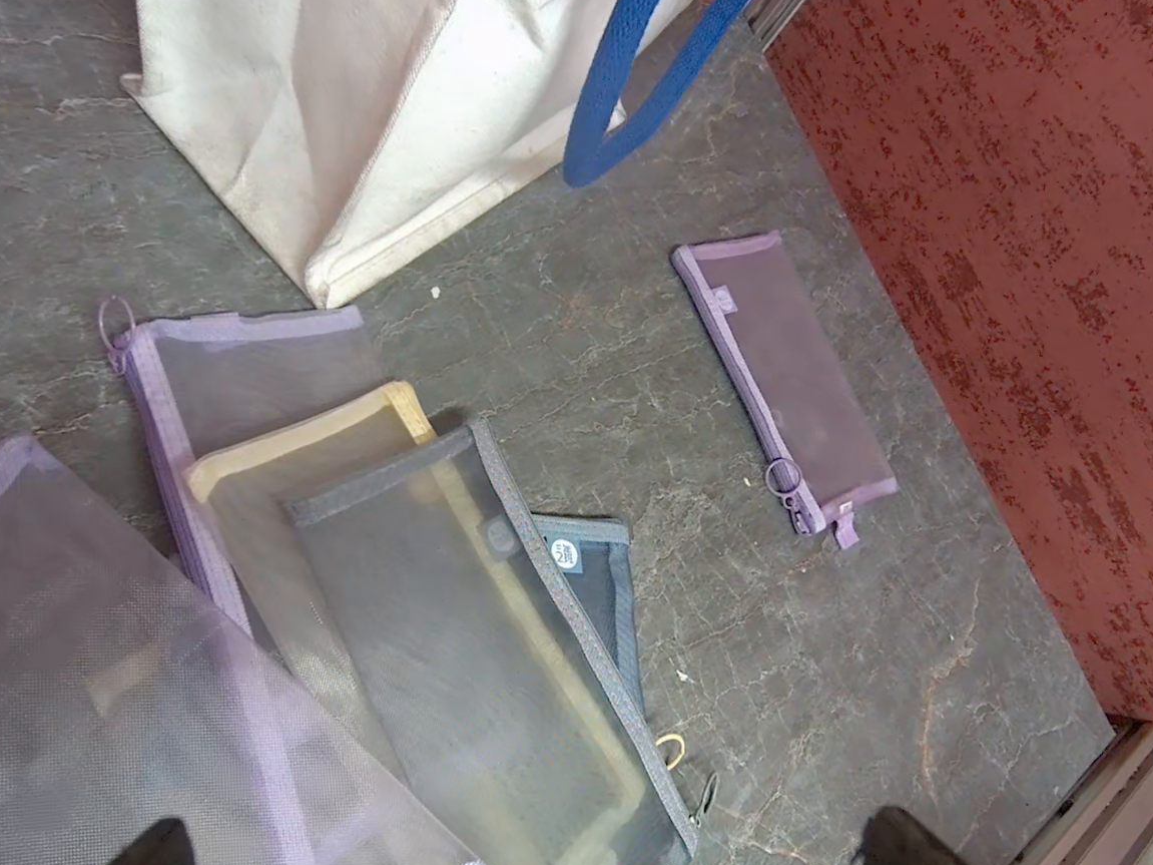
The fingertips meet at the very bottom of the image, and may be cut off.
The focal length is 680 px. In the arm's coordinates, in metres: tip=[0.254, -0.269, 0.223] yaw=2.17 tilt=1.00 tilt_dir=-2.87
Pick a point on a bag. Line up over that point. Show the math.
Bag: at (13, 697)
Where the gripper would land: (295, 830)
Offset right in the picture: about -0.098 m
Offset up in the picture: about 0.038 m
Picture right, in the arm's axes = (cos(yaw), sin(yaw)) = (cos(2.17), sin(2.17)) = (-0.564, 0.826)
Picture up, in the arm's axes = (-sin(yaw), cos(yaw)) = (-0.826, -0.564)
Move = offset right * picture right + offset up * picture up = -0.098 * (-0.564, 0.826) + 0.038 * (-0.826, -0.564) = (0.024, -0.102) m
Goal = tip + move = (0.254, -0.269) + (0.024, -0.102) = (0.278, -0.371) m
Distance to move = sqrt(0.024^2 + (-0.102)^2) = 0.105 m
Already lined up (within 0.02 m)? 0.105 >= 0.02, so no
